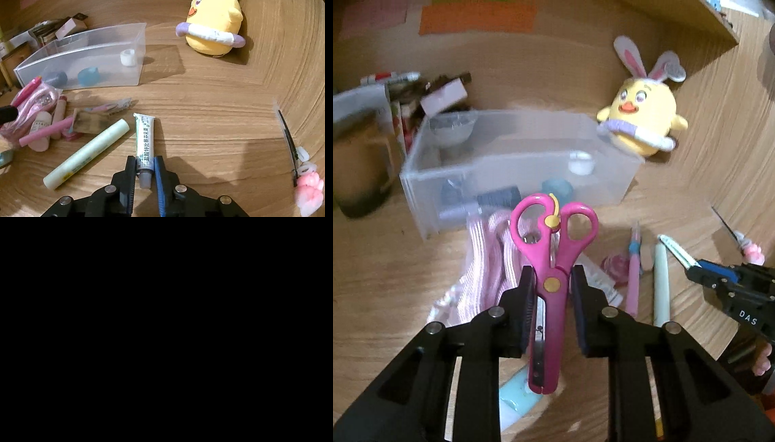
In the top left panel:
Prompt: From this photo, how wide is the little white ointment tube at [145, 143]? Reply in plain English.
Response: Edge to edge, the little white ointment tube at [145, 143] spans 1.6 cm.

